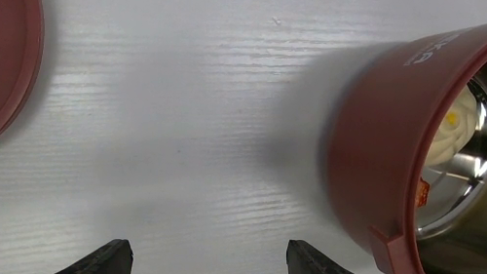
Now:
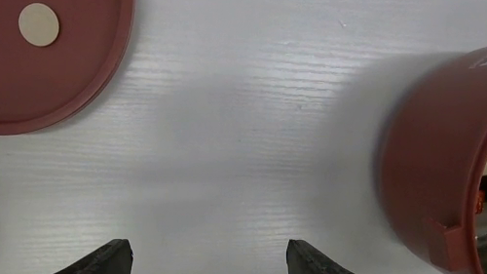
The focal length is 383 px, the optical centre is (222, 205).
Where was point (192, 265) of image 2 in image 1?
out of view
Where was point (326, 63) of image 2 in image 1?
[263, 63]
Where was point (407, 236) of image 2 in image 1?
[357, 237]
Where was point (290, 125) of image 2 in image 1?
[231, 130]
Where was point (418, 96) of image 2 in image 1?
[358, 92]
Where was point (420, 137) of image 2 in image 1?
[361, 139]
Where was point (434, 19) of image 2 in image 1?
[371, 9]
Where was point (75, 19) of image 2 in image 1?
out of view
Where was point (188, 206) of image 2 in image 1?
[132, 224]
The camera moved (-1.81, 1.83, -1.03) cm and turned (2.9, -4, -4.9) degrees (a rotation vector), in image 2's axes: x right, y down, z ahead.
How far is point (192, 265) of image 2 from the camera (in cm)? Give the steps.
Same point in image 1: out of view, so can't triangulate
Estimated depth ≈ 25.4 cm
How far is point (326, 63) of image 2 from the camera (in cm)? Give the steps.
Same point in image 1: (263, 63)
Lens distortion: small
Without the rotation = (263, 63) rotated by (-2.9, 4, 4.9) degrees = (300, 88)
Disparity in x = 300 - 326 = -26 px
Pixels from centre = 300 - 222 = 78 px
Depth = (focal length * move right - pixels from centre * move ahead) / disparity = (383 * (-1.81) - 78 * (-1.03)) / (-26) = (-693.23 - (-80.34)) / (-26) = -612.89 / (-26) = 23.6 cm
